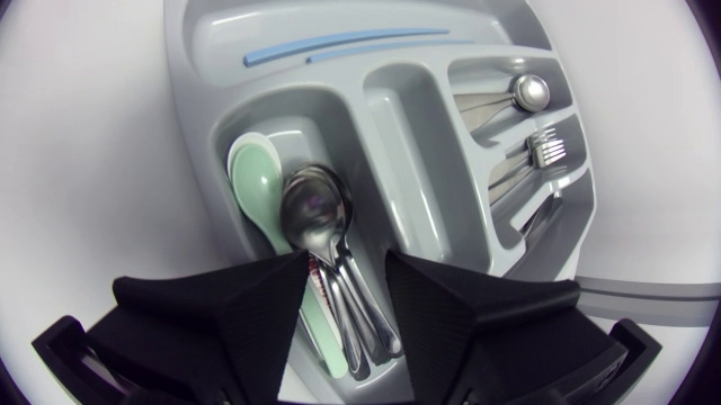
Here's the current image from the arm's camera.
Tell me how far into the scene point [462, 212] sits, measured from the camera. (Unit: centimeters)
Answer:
The camera is 13.3 centimeters from point [462, 212].
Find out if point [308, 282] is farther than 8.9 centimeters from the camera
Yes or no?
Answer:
yes
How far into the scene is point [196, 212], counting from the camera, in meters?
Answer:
0.110 meters or so.
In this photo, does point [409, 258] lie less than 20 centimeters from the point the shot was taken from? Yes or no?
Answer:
yes
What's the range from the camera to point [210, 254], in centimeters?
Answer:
11.1 centimeters.
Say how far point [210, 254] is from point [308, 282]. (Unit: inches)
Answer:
Best guess: 2.0 inches.
